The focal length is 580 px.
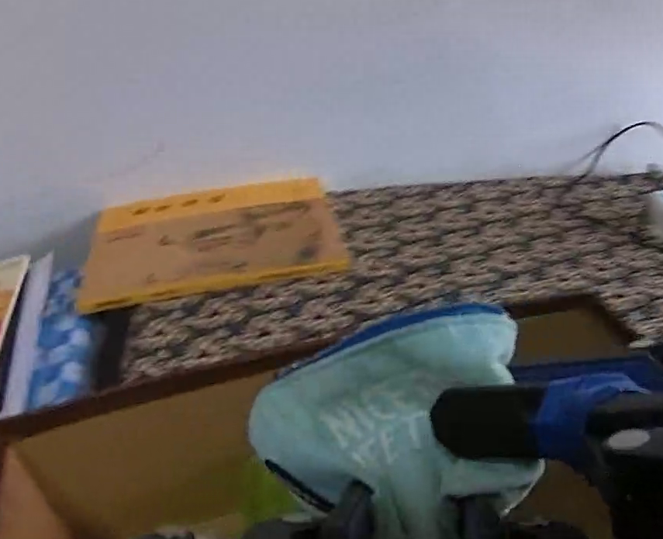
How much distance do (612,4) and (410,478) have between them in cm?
67.8

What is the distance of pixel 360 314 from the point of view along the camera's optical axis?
1.542 ft

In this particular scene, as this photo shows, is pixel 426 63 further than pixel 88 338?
Yes

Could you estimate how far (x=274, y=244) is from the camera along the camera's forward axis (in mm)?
549

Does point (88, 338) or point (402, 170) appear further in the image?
point (402, 170)

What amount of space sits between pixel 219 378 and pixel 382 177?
458 mm

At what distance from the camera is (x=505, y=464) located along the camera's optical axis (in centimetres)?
12.4

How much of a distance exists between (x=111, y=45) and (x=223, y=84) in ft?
0.431

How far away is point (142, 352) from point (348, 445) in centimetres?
34.2

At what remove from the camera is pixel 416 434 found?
0.137 metres

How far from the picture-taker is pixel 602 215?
615 mm

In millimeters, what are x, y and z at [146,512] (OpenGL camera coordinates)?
(-106, -127, -285)

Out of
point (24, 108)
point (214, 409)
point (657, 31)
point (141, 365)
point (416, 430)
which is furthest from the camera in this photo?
point (657, 31)

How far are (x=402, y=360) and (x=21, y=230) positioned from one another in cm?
61.3

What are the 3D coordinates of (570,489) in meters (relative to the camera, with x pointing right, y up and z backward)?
(0.142, -0.131, -0.309)

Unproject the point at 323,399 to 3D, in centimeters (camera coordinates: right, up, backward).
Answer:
(-0.2, -3.6, -15.8)

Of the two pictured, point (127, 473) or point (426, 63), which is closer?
point (127, 473)

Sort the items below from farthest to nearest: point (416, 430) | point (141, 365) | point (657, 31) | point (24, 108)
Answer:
1. point (657, 31)
2. point (24, 108)
3. point (141, 365)
4. point (416, 430)

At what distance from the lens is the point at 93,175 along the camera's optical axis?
60.9 centimetres

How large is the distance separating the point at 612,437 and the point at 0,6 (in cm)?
64.7

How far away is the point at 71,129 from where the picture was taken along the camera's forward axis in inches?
22.67

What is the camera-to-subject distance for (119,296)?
1.630 feet

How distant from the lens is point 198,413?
0.876 ft
